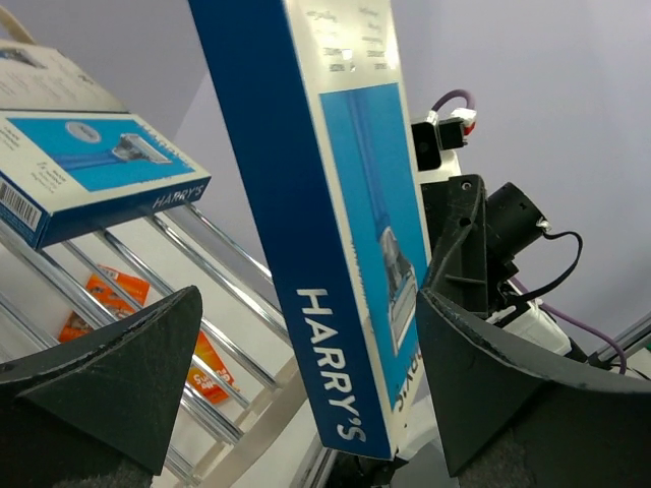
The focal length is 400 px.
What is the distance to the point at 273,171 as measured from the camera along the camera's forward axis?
0.137 metres

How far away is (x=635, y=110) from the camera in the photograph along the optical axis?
0.707 meters

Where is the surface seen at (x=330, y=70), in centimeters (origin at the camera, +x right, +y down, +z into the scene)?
(0.2, -6.2, 13.9)

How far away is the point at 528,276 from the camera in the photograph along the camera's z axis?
84.7cm

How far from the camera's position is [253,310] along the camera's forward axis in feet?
1.204

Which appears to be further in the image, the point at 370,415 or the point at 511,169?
the point at 511,169

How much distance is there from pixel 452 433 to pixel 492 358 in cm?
3.8

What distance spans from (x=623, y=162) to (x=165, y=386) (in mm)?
885

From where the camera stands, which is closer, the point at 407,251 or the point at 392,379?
the point at 392,379

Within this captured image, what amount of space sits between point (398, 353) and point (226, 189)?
0.886 m

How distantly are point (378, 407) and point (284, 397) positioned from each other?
115 mm

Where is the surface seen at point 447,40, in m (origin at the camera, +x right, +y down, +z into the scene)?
(0.240, -0.404, 0.769)

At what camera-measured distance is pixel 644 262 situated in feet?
2.510

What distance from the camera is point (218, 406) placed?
684mm

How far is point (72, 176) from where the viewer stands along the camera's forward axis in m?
0.298

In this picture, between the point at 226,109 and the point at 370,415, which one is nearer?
the point at 226,109

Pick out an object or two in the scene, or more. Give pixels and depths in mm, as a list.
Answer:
- box [346, 234]: 143 mm

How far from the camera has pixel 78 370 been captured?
75 millimetres
